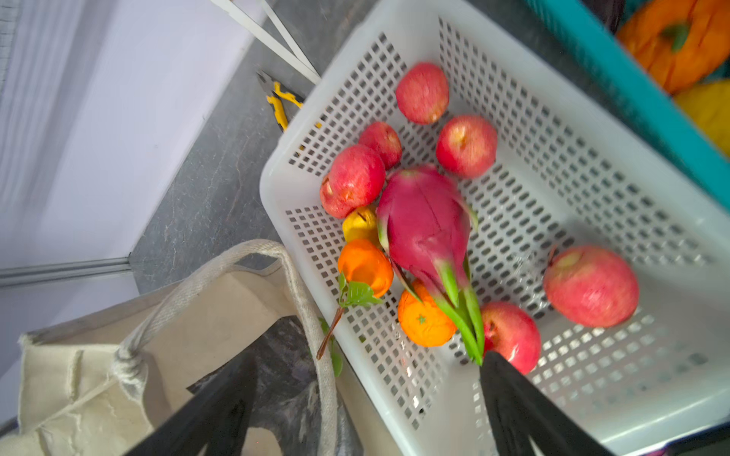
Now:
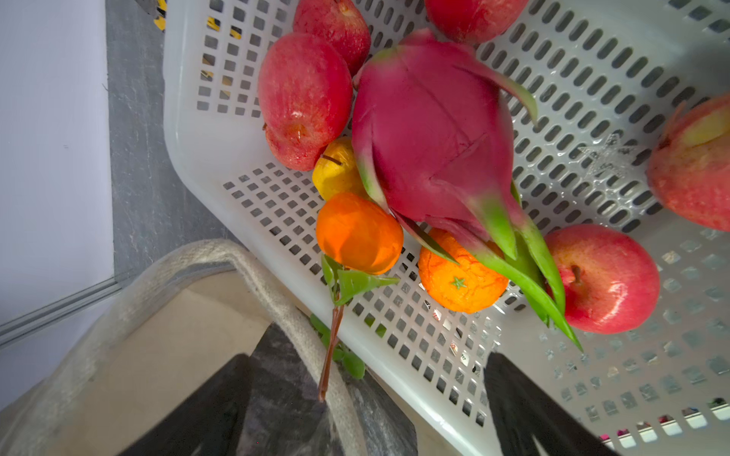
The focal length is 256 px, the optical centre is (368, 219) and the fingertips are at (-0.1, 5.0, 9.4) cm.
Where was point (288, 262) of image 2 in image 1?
[313, 272]
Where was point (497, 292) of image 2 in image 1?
[446, 334]
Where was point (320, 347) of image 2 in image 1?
[321, 333]
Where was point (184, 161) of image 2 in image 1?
[268, 189]
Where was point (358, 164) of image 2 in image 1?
[378, 224]
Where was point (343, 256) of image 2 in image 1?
[353, 276]
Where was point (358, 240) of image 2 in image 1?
[365, 269]
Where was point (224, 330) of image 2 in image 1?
[247, 312]
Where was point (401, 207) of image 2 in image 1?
[396, 255]
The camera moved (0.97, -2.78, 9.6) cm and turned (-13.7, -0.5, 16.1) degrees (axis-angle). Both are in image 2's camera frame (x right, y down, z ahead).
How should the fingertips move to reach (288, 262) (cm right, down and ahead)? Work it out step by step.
In image 1: (313, 272)
Lens distortion: small
Without the rotation = (313, 272) rotated by (13.7, 0.5, -16.1) degrees = (325, 223)
Disparity in y = 223 - 262 = -39 px
Pixels from centre = 223 - 219 = 4 px
Depth = (focal length · move down - pixels from centre · move ahead) / disparity = (256 · (-2.78) - 4 · 9.6) / (-39) = (-711.68 - 38.4) / (-39) = -750.08 / (-39) = 19.2 cm
Right of the camera ≈ -6.1 cm
Down from the camera ≈ 3.0 cm
Offset = (right, down, depth) - fingertips = (-6.1, 3.0, 19.2) - (-0.1, 5.0, 9.4) = (-6.0, -2.0, 9.8) cm
Between the fingers? no
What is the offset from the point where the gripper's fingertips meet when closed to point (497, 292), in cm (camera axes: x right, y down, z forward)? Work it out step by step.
In image 1: (446, 334)
Lens distortion: small, but non-square pixels can throw off triangulation
Depth ≈ 17.3 cm
Right of the camera ≈ 8.7 cm
Down from the camera ≈ 4.6 cm
Offset = (right, down, depth) - fingertips = (8.7, 4.6, 17.3) - (-0.1, 5.0, 9.4) = (8.8, -0.4, 7.9) cm
Between the fingers? no
